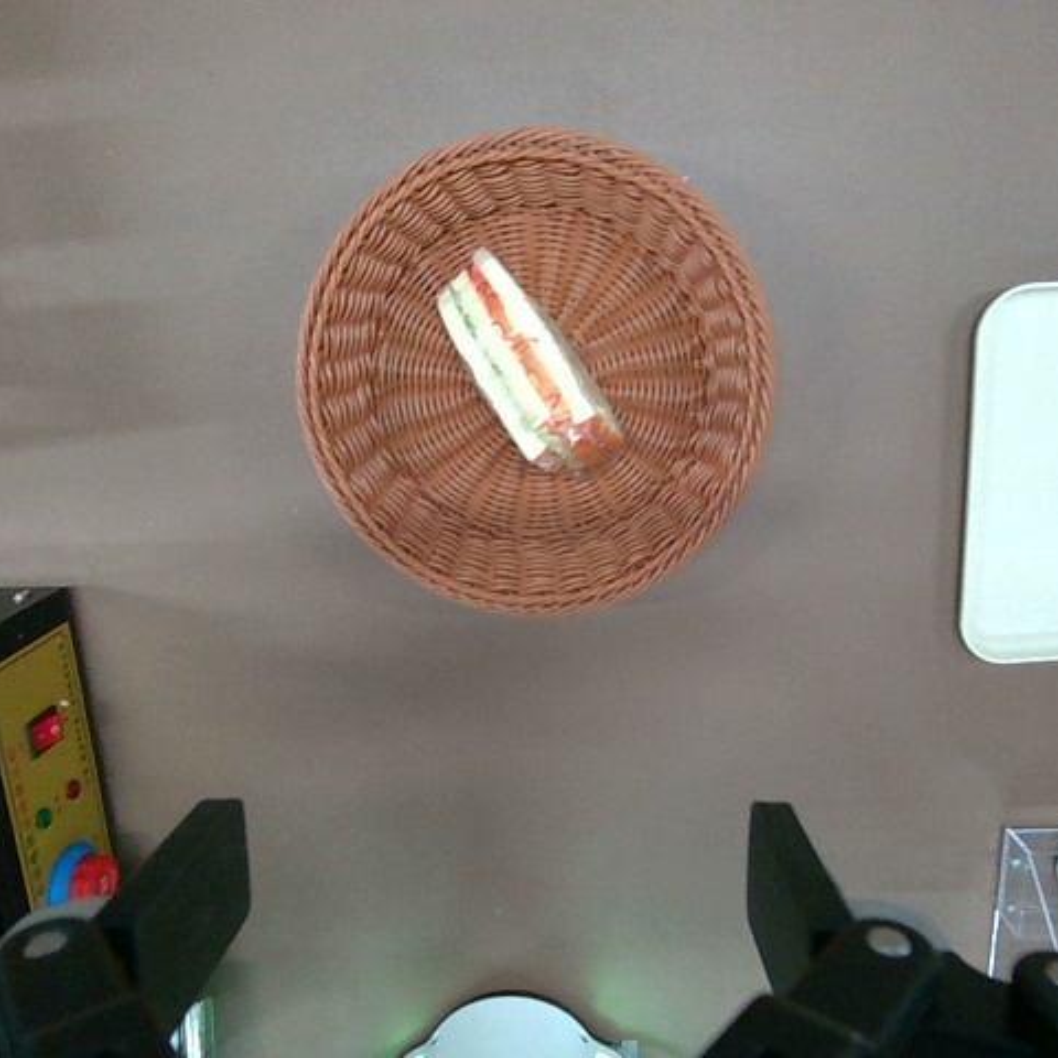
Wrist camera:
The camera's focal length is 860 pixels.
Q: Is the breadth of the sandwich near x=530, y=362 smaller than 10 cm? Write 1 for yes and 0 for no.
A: 1
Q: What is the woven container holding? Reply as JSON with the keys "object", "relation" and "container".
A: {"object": "sandwich", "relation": "in", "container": "basket"}
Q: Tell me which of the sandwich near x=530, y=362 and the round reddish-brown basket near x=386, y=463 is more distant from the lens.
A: round reddish-brown basket
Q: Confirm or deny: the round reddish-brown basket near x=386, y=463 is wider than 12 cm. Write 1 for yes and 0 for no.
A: 1
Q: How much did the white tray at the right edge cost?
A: The photo can't show what the tray cost.
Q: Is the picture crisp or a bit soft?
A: A bit soft
